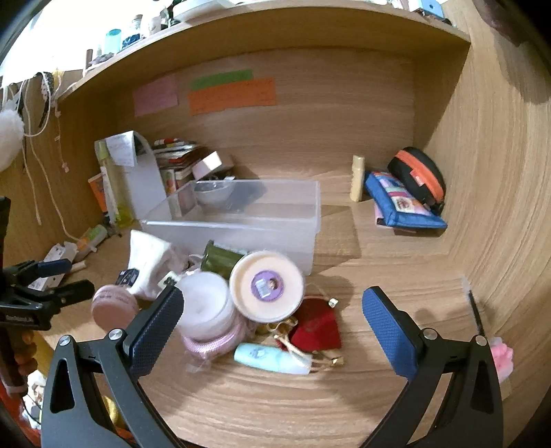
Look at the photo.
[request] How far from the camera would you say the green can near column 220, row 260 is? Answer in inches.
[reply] Around 9.1 inches
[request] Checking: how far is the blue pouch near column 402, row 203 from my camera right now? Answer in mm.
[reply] Around 301 millimetres
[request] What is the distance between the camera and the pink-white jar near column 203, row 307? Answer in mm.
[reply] Around 172 millimetres
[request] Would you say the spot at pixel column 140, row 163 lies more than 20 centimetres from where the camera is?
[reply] Yes
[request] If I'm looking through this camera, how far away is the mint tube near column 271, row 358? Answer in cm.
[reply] Around 16.5 centimetres
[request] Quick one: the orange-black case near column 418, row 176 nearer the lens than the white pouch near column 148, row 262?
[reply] No
